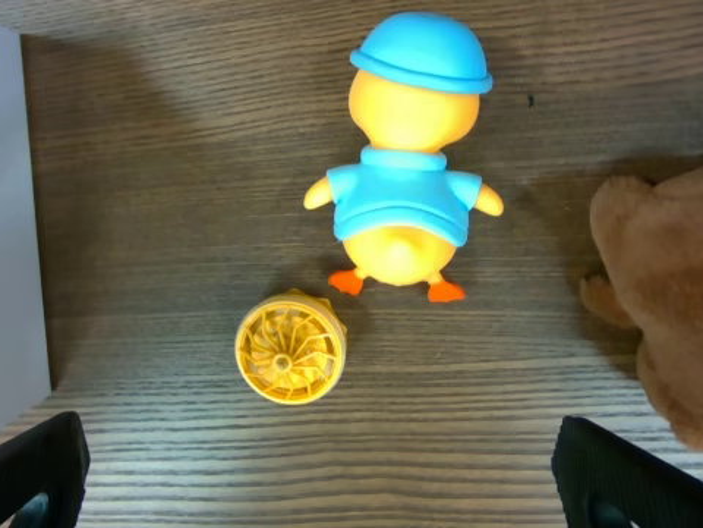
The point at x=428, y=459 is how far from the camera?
0.246 m.
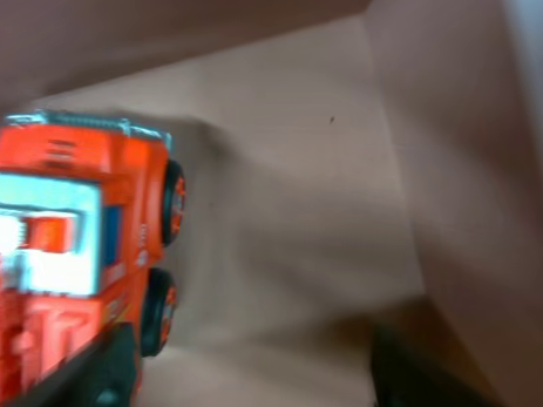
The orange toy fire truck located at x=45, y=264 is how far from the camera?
0.090 m.
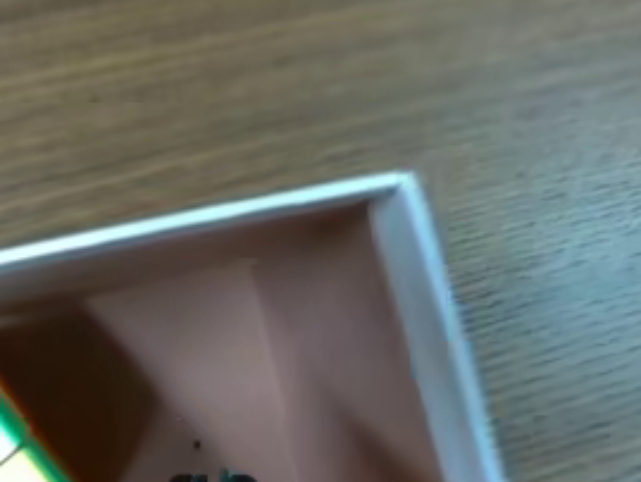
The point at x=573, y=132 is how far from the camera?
0.219 m.
